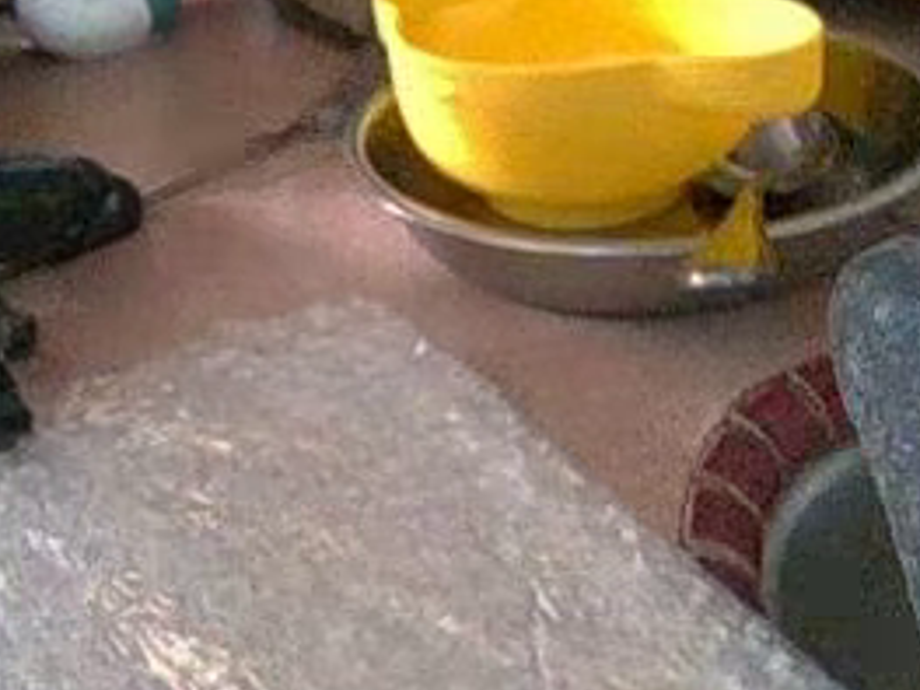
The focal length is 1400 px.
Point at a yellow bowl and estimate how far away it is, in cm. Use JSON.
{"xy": [575, 82], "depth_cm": 35.8}
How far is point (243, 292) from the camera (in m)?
0.40
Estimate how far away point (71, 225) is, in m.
0.43
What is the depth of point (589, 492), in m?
0.27
